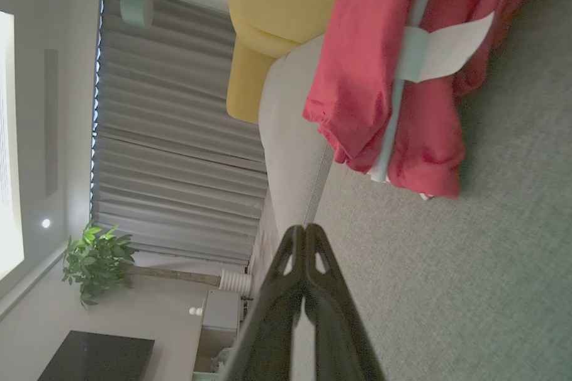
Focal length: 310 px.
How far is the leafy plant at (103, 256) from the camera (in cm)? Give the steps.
Real size: about 74.4 cm
Edge pixels: (63, 276), (128, 245)
Apparent size = sqrt((128 - 63)^2 + (276 - 245)^2) = 72 px
Depth = focal length * real size / apparent size = 310 * 74.4 / 72 = 320.3 cm
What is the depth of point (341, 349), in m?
0.06
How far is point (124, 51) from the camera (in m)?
3.18
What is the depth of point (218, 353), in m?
2.79
